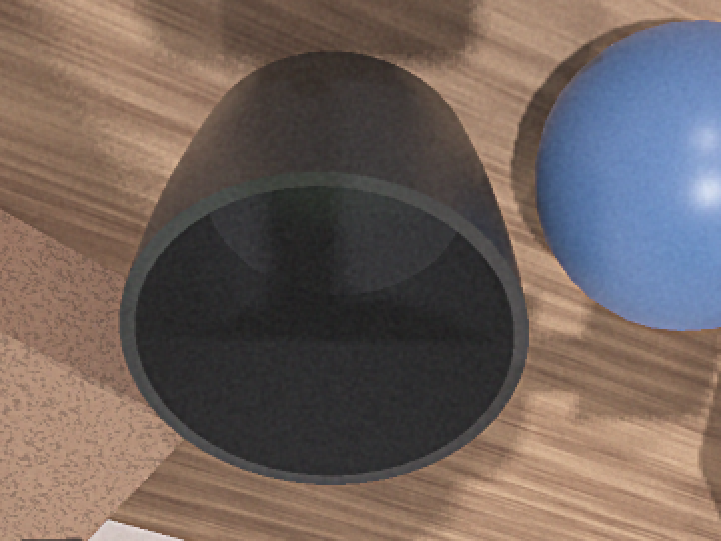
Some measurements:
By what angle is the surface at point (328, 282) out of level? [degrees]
0 degrees
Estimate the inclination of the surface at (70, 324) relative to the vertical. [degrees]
0 degrees
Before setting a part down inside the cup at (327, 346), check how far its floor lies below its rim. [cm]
5.1 cm
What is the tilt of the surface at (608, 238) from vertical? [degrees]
51 degrees
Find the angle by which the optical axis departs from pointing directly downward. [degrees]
36 degrees
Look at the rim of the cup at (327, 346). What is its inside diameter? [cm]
6.6 cm
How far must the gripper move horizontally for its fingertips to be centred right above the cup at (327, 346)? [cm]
2.5 cm
